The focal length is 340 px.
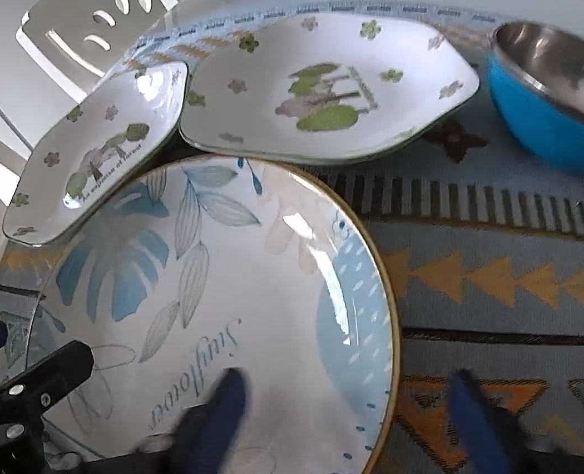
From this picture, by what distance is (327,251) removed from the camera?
14.7 cm

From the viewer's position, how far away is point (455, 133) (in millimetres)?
194

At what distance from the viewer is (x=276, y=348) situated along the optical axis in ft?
0.465

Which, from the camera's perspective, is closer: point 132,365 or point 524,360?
point 524,360

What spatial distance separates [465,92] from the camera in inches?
6.50

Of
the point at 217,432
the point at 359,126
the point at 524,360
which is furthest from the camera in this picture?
the point at 359,126

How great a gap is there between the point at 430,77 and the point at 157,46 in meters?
0.357

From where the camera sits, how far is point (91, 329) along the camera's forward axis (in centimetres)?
16.9

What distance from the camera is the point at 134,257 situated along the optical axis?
18.5cm

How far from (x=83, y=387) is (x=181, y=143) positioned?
0.177m

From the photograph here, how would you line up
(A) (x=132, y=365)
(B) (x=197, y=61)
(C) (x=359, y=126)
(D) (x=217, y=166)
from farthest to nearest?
(B) (x=197, y=61) → (C) (x=359, y=126) → (D) (x=217, y=166) → (A) (x=132, y=365)

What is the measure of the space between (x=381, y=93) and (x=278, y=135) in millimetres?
77

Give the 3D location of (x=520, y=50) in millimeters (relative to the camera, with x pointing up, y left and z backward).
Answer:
(126, -135, -157)

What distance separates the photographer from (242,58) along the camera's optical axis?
0.249m

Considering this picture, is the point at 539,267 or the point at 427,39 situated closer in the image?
the point at 539,267

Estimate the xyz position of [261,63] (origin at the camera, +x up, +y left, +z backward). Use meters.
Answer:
(0.141, 0.029, -0.252)

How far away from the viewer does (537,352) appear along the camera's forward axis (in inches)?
4.68

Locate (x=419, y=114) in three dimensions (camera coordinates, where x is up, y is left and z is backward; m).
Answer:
(0.075, -0.072, -0.185)

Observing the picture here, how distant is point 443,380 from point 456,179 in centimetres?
11.1

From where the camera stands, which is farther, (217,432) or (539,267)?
(539,267)

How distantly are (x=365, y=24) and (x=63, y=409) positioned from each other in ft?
1.114

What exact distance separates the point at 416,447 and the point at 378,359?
0.154ft

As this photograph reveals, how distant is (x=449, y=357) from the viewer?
5.09 inches
